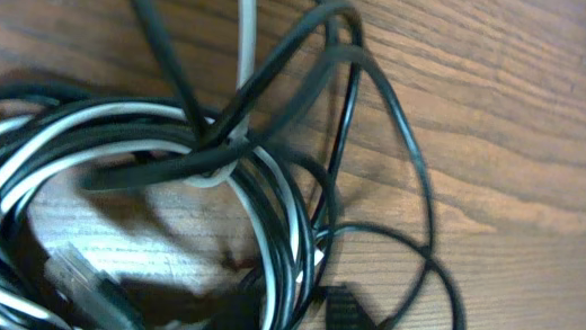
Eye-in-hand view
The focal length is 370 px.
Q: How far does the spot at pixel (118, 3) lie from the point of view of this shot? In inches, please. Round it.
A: 5 inches.
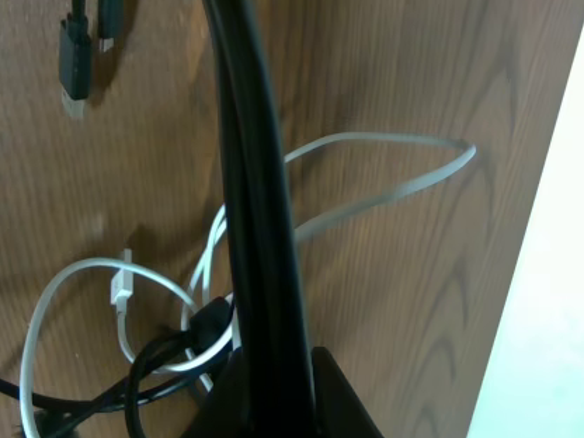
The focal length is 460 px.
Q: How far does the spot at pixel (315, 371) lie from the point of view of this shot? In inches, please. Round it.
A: 3 inches.
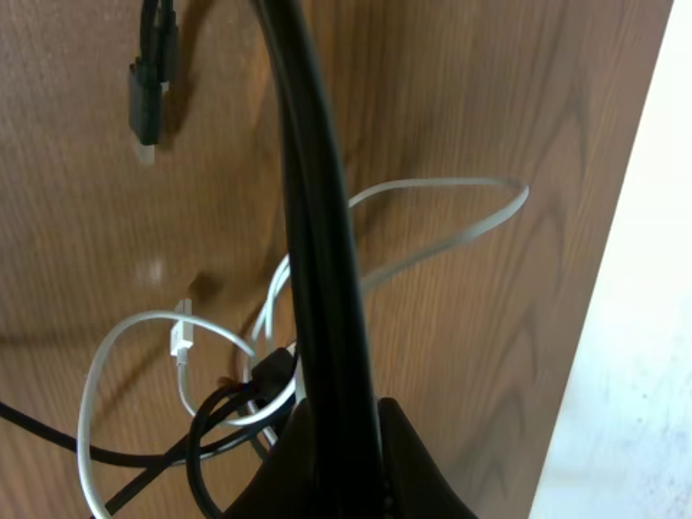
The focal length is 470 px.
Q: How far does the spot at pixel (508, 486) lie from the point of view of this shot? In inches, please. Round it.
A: 23 inches.
